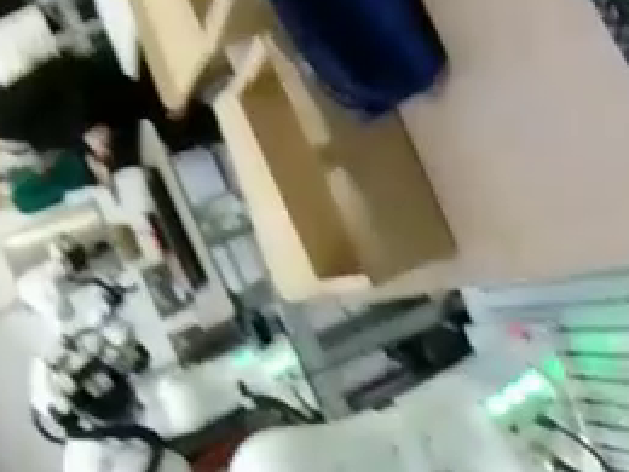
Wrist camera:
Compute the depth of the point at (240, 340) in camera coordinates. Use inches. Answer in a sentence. Looking through the camera, the point at (240, 340) is about 118.1 inches away.
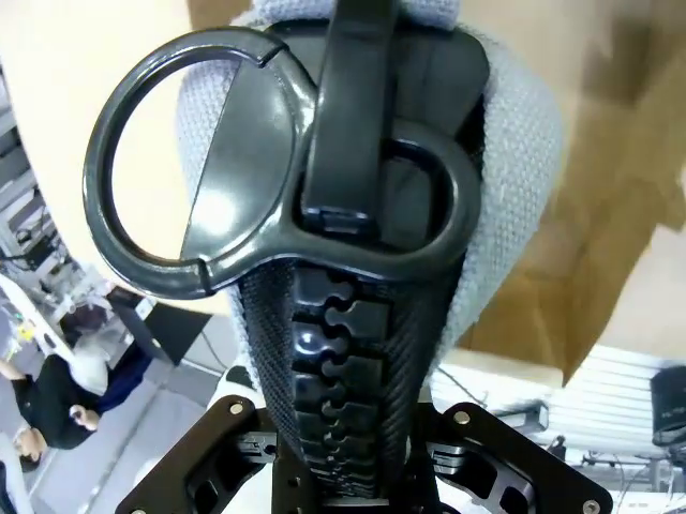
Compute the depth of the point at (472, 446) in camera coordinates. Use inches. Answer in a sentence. Looking through the camera, the point at (472, 446) is about 3.5 inches away.
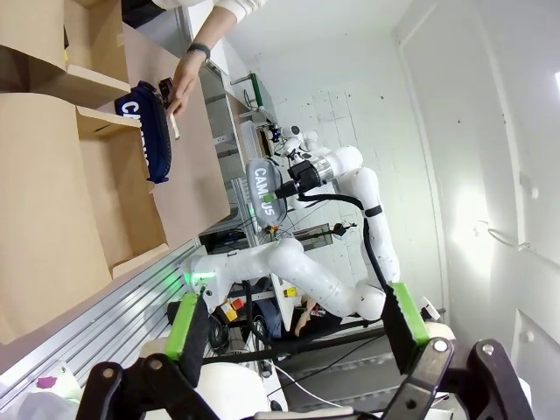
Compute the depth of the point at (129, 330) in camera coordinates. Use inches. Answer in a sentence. Looking through the camera, the point at (129, 330) is about 26.7 inches away.
